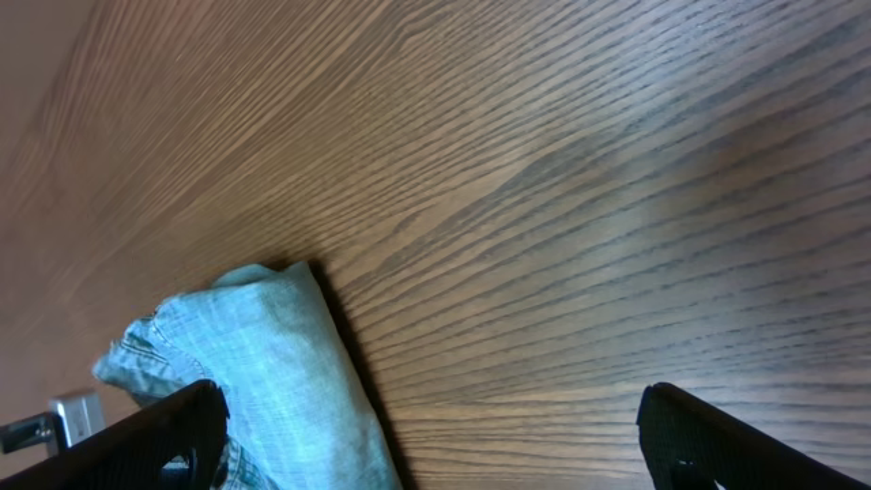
sensor-to-denim at (x=242, y=334) distance: 28.4 cm
left/right shift for the denim at (x=242, y=334): Left by 12.3 cm
